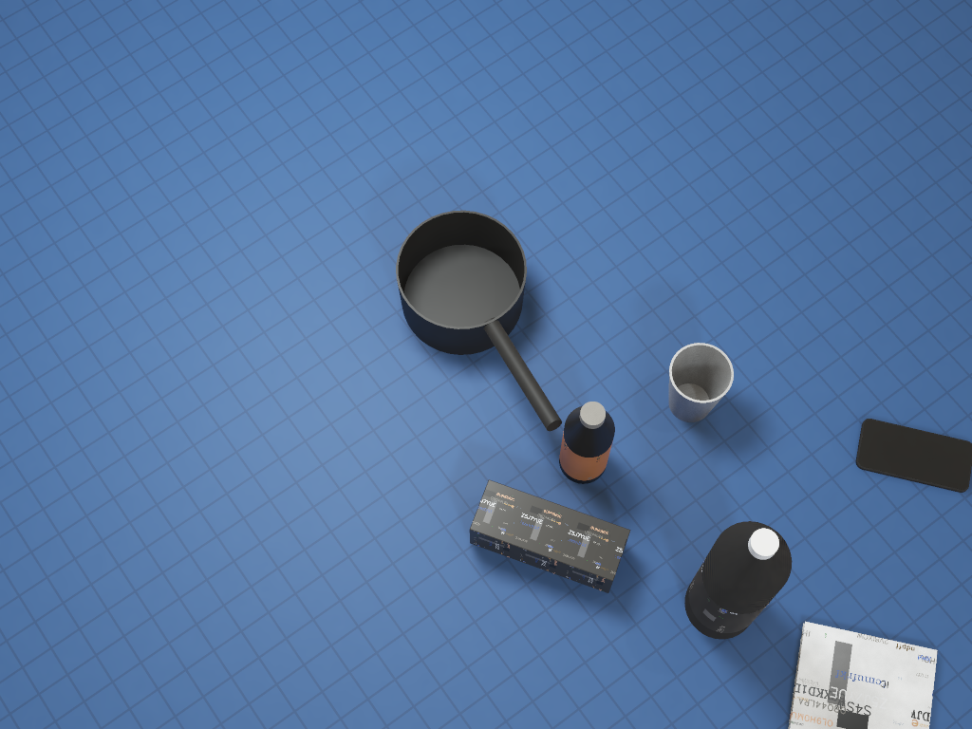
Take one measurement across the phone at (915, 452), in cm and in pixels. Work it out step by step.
Actual size ≈ 6.9 cm
Edges: (909, 480), (921, 430)
Size in the image = √((921 − 909)² + (480 − 430)²) = 51 px
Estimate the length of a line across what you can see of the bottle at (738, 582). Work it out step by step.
Actual size ≈ 8.5 cm
Edges: (707, 555), (765, 605)
Size in the image = √((765 − 707)² + (605 − 555)²) = 77 px
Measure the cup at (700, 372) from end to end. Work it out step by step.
Actual size ≈ 10.0 cm
Edges: (699, 419), (702, 342)
Size in the image = √((702 − 699)² + (419 − 342)²) = 77 px
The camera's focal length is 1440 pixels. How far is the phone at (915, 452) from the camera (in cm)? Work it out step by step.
Depth = focal length × actual size ÷ size in the image = 1440 × 6.9 ÷ 51 = 194.8 cm
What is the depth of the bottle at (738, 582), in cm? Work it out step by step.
Depth = focal length × actual size ÷ size in the image = 1440 × 8.5 ÷ 77 = 159.0 cm
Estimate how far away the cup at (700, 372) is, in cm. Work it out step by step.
Depth = focal length × actual size ÷ size in the image = 1440 × 10.0 ÷ 77 = 187.0 cm
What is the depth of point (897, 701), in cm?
175.2
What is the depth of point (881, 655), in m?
1.77
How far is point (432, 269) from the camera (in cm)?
197.1
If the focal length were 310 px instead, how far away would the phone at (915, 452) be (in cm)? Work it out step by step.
Depth = focal length × actual size ÷ size in the image = 310 × 6.9 ÷ 51 = 41.9 cm
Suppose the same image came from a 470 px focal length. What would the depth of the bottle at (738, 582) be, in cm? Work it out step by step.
Depth = focal length × actual size ÷ size in the image = 470 × 8.5 ÷ 77 = 51.9 cm
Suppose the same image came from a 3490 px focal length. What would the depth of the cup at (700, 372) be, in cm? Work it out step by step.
Depth = focal length × actual size ÷ size in the image = 3490 × 10.0 ÷ 77 = 453.2 cm
